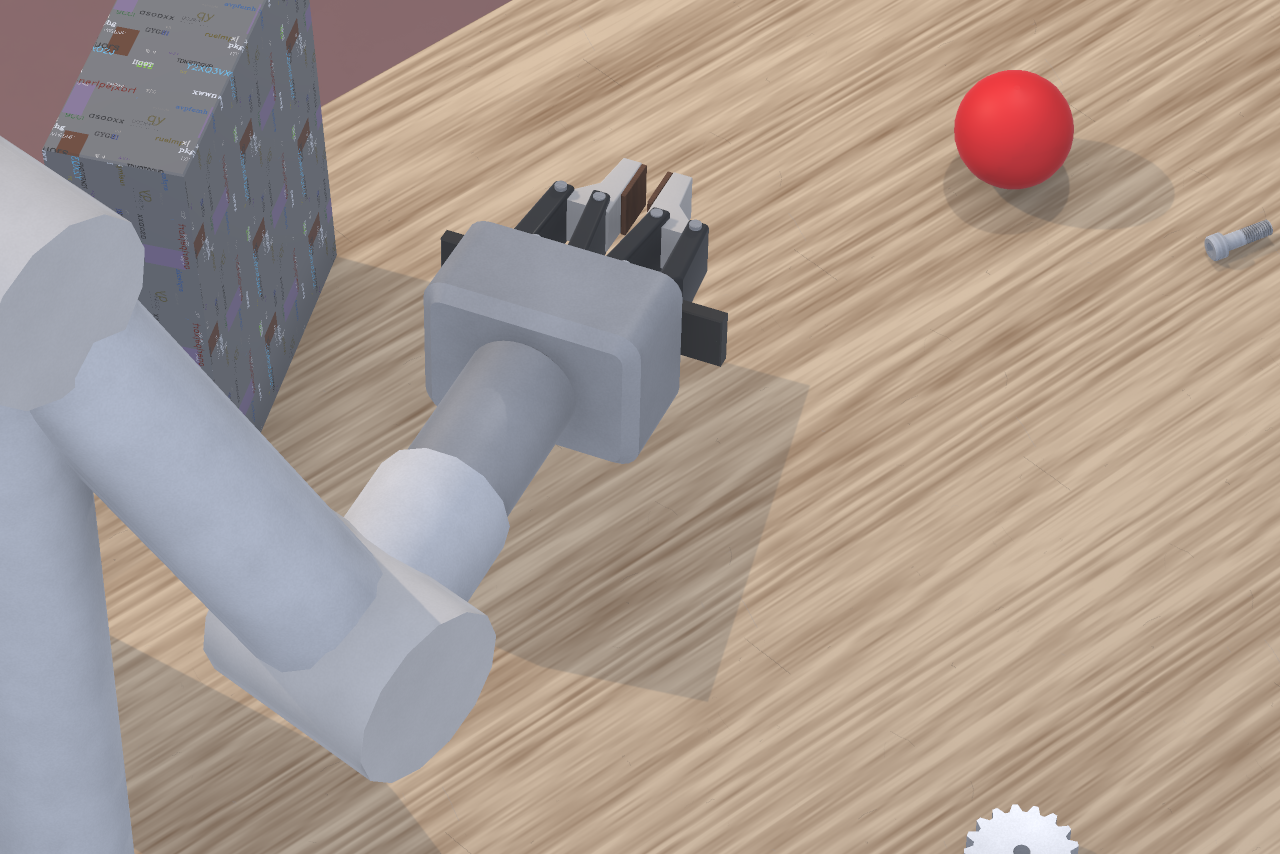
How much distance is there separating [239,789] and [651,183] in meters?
0.393

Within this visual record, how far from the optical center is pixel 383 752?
1.332 m

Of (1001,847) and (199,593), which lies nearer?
(199,593)

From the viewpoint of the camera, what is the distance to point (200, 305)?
5.869ft

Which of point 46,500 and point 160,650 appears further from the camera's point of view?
point 160,650

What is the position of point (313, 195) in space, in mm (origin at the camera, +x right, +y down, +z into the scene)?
(-150, -106, 1925)

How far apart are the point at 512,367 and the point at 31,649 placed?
0.672ft

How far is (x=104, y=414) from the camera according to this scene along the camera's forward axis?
1234 millimetres

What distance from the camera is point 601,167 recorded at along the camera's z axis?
6.628 feet

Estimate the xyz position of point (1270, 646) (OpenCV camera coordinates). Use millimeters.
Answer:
(275, 96, 1830)

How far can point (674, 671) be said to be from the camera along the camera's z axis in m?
1.827

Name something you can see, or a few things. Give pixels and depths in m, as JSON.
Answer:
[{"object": "box", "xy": [211, 175], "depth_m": 1.764}, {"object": "bolt", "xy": [1235, 239], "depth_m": 1.971}]

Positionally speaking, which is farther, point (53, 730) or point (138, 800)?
point (138, 800)

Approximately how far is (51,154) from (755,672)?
0.377 m

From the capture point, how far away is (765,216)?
199.8 cm

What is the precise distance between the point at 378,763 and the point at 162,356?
0.546 feet

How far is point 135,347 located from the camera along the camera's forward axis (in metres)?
1.233

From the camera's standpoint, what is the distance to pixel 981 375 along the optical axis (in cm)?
193.2
